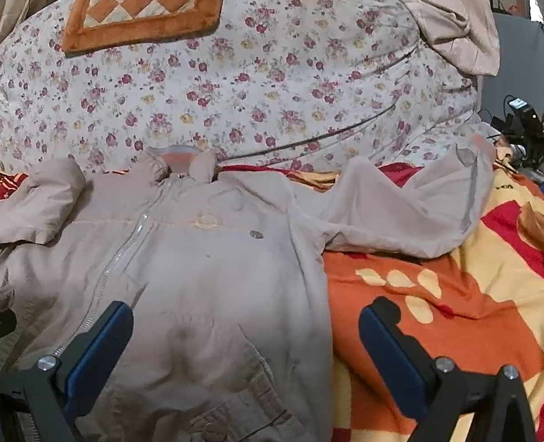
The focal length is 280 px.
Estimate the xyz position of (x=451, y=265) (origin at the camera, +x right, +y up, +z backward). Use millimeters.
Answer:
(235, -56, -299)

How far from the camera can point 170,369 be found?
0.506 ft

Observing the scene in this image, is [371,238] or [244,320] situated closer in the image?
[244,320]

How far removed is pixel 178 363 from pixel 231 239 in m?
0.150

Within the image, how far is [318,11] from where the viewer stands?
0.487 meters

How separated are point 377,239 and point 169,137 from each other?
422 millimetres

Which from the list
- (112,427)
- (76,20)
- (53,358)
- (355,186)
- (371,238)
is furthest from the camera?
(76,20)

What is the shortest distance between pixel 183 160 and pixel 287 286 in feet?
1.135

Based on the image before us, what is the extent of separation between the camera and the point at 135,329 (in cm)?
16.6

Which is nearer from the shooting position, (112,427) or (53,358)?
(53,358)

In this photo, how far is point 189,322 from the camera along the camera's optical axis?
184 mm

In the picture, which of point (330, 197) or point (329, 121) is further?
point (329, 121)

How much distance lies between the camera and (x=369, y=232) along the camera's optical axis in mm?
277

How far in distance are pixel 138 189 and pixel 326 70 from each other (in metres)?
0.471

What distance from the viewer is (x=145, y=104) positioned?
1.606 feet

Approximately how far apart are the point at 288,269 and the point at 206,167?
25.7cm

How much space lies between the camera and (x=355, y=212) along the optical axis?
1.130 feet

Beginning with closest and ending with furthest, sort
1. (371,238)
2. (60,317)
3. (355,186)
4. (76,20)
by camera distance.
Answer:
(60,317)
(371,238)
(355,186)
(76,20)

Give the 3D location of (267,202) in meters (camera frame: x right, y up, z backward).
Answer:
(-0.006, 0.025, -0.375)

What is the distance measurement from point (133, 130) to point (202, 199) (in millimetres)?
263

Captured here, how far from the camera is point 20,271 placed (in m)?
0.198

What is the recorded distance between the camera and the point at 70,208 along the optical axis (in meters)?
0.314

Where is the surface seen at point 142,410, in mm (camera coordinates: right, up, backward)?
(-78, -119, -127)
